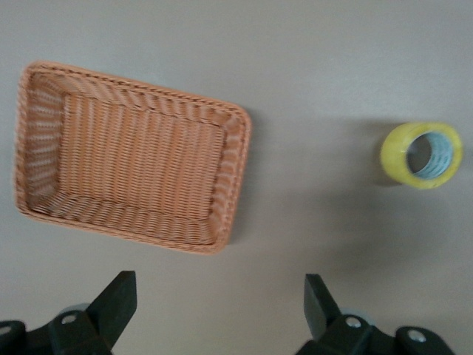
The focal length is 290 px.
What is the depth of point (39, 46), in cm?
46.1
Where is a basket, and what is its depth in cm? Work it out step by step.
Location: (238, 185)
Opposite edges: (17, 135), (241, 183)
Size in pixels = √((241 − 17)² + (183 − 135)²) = 229 px
Real size ≈ 34.5 cm
Depth = focal length × real size ÷ size in pixels = 290 × 34.5 ÷ 229 = 43.7 cm
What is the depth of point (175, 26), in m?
0.460
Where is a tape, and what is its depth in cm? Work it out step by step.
Location: (395, 159)
Opposite edges: (421, 122), (421, 188)
Size in pixels = 188 − 122 = 66 px
Real size ≈ 11.0 cm
Depth = focal length × real size ÷ size in pixels = 290 × 11.0 ÷ 66 = 48.3 cm
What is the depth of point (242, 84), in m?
0.481
